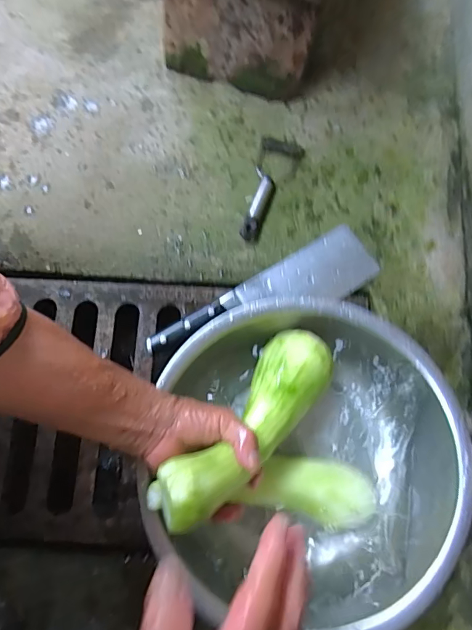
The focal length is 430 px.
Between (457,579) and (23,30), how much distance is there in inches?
36.48

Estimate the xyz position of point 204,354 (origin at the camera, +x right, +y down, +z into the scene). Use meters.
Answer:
(-0.033, 0.042, 0.449)

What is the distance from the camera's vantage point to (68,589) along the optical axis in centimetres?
46.7

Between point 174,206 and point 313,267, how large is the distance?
0.670 ft

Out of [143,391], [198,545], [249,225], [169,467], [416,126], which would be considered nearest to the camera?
[169,467]

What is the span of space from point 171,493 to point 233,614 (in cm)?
11.6

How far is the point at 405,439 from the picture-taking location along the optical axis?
45.0 cm

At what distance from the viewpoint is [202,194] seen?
584 millimetres

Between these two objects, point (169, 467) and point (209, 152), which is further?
point (209, 152)

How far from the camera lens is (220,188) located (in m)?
0.59

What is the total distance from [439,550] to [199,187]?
0.50 meters

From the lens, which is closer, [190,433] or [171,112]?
[190,433]

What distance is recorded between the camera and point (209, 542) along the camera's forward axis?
0.43m

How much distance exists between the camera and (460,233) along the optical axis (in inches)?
22.20

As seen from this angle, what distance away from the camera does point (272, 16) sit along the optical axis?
531mm

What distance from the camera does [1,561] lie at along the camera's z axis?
46.9 centimetres

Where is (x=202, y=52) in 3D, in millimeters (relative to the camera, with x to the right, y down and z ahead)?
(-47, -369, 600)

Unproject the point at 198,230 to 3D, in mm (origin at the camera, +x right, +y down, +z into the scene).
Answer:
(-50, -113, 569)

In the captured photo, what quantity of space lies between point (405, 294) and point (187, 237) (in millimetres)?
291

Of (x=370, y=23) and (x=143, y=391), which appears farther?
(x=370, y=23)

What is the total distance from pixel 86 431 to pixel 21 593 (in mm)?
264

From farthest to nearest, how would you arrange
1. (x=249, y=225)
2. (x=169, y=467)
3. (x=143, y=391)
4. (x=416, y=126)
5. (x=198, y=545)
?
(x=416, y=126), (x=249, y=225), (x=198, y=545), (x=143, y=391), (x=169, y=467)

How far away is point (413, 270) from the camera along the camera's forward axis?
55.1 cm
